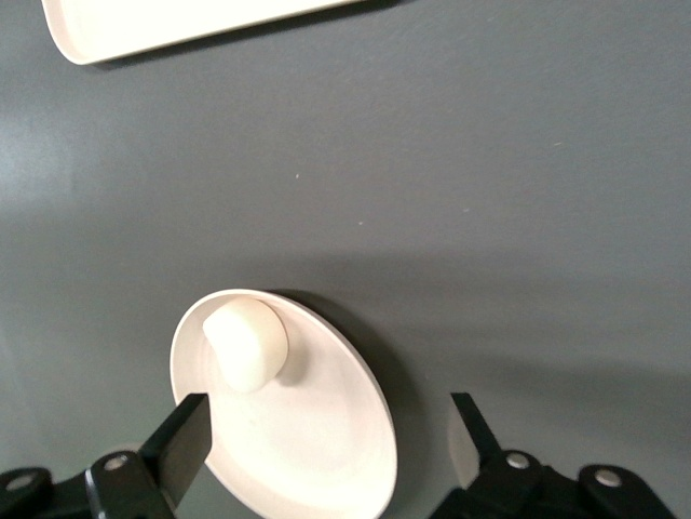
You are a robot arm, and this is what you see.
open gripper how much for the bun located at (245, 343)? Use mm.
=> Looks like 50 millimetres.
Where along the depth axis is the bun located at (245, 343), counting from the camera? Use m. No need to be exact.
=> Depth: 0.28 metres.
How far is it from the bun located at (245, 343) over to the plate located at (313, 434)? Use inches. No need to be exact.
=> I get 4 inches.
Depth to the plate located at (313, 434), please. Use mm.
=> 321 millimetres.
